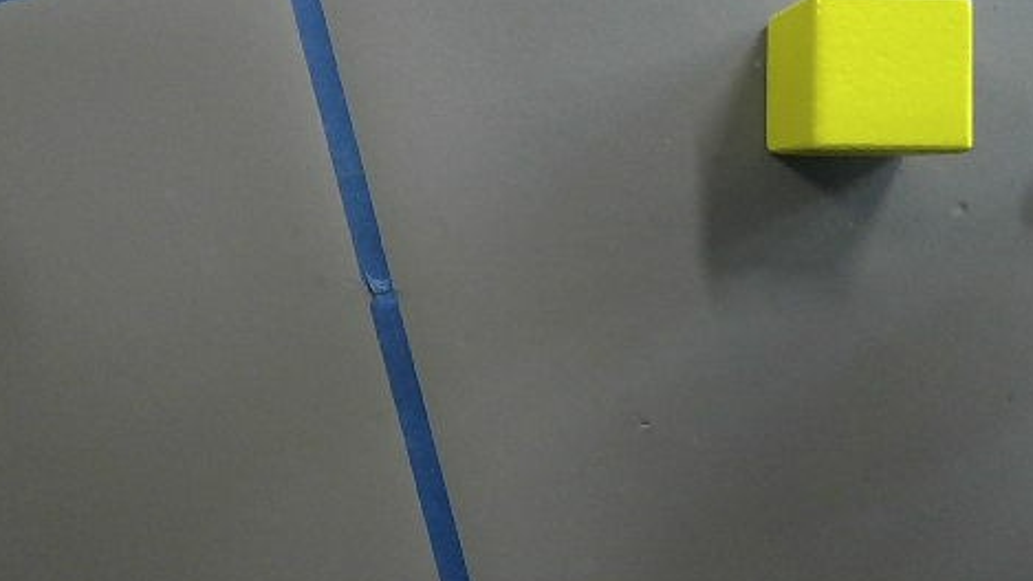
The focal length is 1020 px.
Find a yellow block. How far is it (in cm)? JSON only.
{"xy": [866, 64], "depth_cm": 31.4}
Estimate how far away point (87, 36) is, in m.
0.35
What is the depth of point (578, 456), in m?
0.35
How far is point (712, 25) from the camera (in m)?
0.36
